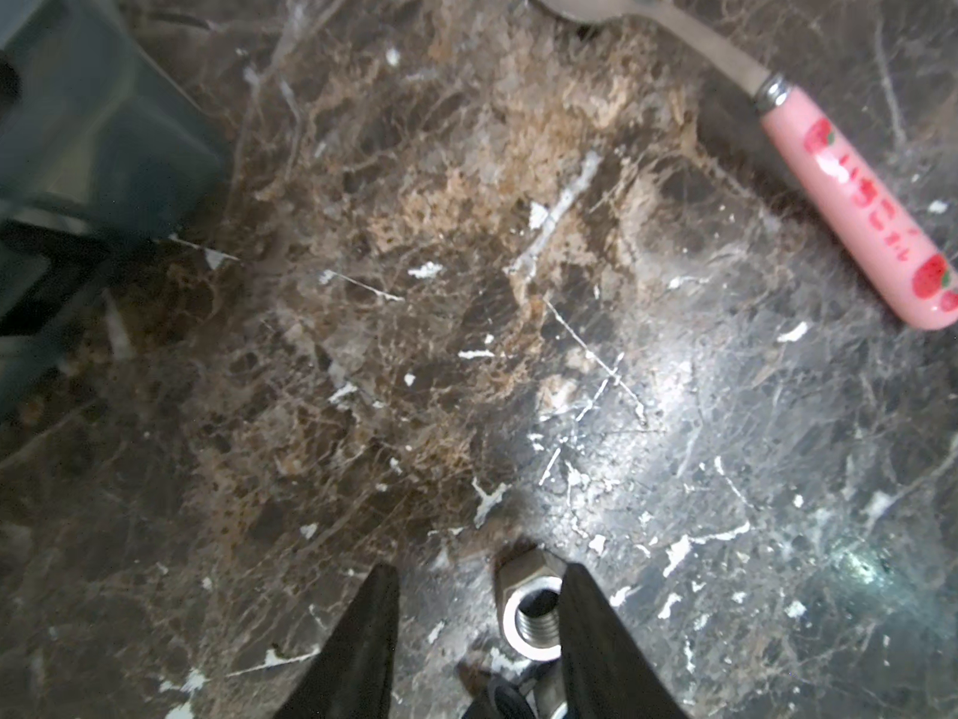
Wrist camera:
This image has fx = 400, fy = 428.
<question>If the pink spoon handle at [853, 205] were mistakenly moved to exactly where the silver hex nut at [530, 613] is, would it shift to the right or left?</question>
<answer>left</answer>
<question>If this picture were rotated 90 degrees clockwise, which of the silver hex nut at [530, 613] or the pink spoon handle at [853, 205] would be further left?</question>
<answer>the silver hex nut</answer>
<question>If I exchange the positions of the pink spoon handle at [853, 205] and the silver hex nut at [530, 613], which way does the pink spoon handle at [853, 205] travel in this photo, right or left?</question>
<answer>left</answer>
<question>If you slide a card upward over the picture from the bottom, which of the pink spoon handle at [853, 205] or the silver hex nut at [530, 613] disappears sooner?</question>
<answer>the silver hex nut</answer>
